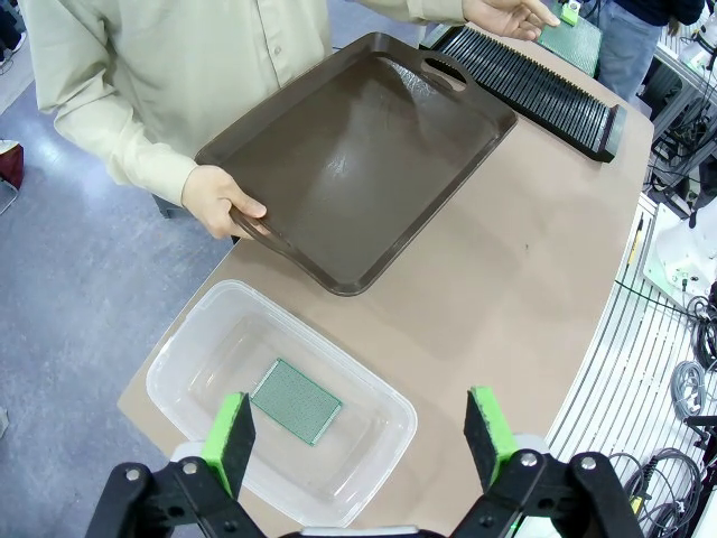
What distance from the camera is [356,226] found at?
506 mm

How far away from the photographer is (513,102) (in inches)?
29.68

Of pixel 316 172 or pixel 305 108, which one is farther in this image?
pixel 305 108

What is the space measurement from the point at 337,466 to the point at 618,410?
0.61 meters

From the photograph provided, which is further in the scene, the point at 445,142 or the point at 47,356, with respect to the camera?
the point at 47,356

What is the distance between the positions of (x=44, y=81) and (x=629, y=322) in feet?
3.80

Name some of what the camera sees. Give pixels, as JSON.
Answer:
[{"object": "clear box", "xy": [180, 371]}]

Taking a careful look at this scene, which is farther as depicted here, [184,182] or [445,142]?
[445,142]

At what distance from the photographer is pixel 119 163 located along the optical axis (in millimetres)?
463

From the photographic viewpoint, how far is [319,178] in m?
0.53

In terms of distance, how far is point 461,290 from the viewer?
63.4 cm

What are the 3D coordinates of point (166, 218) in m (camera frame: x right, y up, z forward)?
(-0.834, 0.243, 1.603)

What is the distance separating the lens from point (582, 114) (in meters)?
0.76

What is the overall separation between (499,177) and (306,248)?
0.42 m

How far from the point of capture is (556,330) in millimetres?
618

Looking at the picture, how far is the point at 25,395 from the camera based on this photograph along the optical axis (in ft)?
4.30

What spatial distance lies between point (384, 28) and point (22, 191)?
2.28m

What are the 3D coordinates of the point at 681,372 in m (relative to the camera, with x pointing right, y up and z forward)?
(0.765, -0.233, 0.718)
